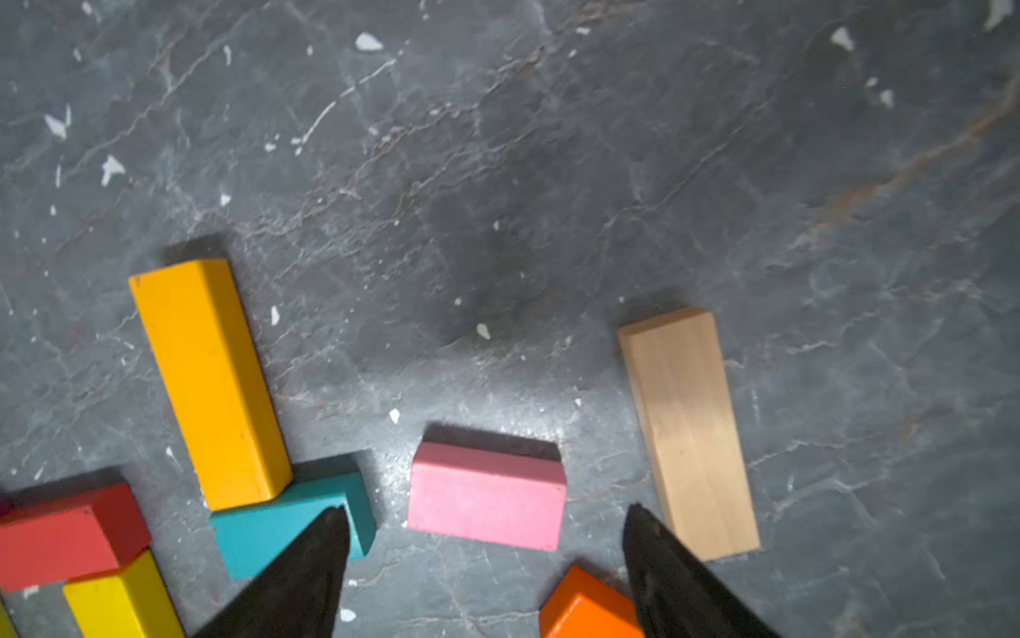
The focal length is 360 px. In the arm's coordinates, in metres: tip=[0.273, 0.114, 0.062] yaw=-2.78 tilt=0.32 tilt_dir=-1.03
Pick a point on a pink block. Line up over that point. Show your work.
Pink block: pixel (490, 497)
Spot straight below the gripper: (506, 428)
Gap right in the picture ≈ -0.006 m
Gap up in the picture ≈ -0.020 m
Picture right, in the arm's axes = (cos(yaw), sin(yaw)) = (cos(-2.78), sin(-2.78)) = (-0.935, -0.354)
Picture up, in the arm's axes = (-sin(yaw), cos(yaw)) = (0.354, -0.935)
Move = gap right × picture right + gap up × picture up = -0.006 × (-0.935, -0.354) + (-0.020) × (0.354, -0.935) = (-0.001, 0.021) m
Goal = tip + move = (0.273, 0.114) + (-0.001, 0.021) = (0.272, 0.135) m
Length of the move = √((-0.001)² + 0.021²) = 0.021 m
Already lined up (within 0.02 m)? 0.021 ≥ 0.02, so no
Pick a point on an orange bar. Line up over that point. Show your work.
Orange bar: pixel (586, 610)
Spot straight below the gripper: (506, 428)
Gap right in the picture ≈ 0.033 m
Gap up in the picture ≈ -0.068 m
Picture right, in the arm's axes = (cos(yaw), sin(yaw)) = (cos(-2.78), sin(-2.78)) = (-0.935, -0.354)
Picture up, in the arm's axes = (-sin(yaw), cos(yaw)) = (0.354, -0.935)
Move = gap right × picture right + gap up × picture up = 0.033 × (-0.935, -0.354) + (-0.068) × (0.354, -0.935) = (-0.055, 0.052) m
Goal = tip + move = (0.273, 0.114) + (-0.055, 0.052) = (0.218, 0.166) m
Length of the move = √((-0.055)² + 0.052²) = 0.076 m
Already lined up (within 0.02 m)? 0.076 ≥ 0.02, so no
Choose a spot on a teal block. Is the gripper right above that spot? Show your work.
Teal block: pixel (256, 530)
Spot straight below the gripper: (506, 428)
Gap right in the picture ≈ -0.101 m
Gap up in the picture ≈ -0.037 m
Picture right, in the arm's axes = (cos(yaw), sin(yaw)) = (cos(-2.78), sin(-2.78)) = (-0.935, -0.354)
Picture up, in the arm's axes = (-sin(yaw), cos(yaw)) = (0.354, -0.935)
Move = gap right × picture right + gap up × picture up = -0.101 × (-0.935, -0.354) + (-0.037) × (0.354, -0.935) = (0.081, 0.070) m
Goal = tip + move = (0.273, 0.114) + (0.081, 0.070) = (0.354, 0.184) m
Length of the move = √(0.081² + 0.070²) = 0.107 m
Lined up (within 0.02 m)? 0.107 ≥ 0.02, so no
